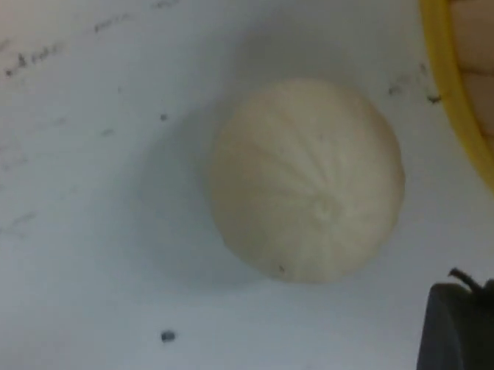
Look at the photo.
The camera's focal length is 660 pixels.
the pale yellow dome-shaped bun near (305,165), width
I need it in centimetres. Answer: 5.0
Distance of the pale yellow dome-shaped bun near (305,165) from the lens? I need it in centimetres. Answer: 16.0
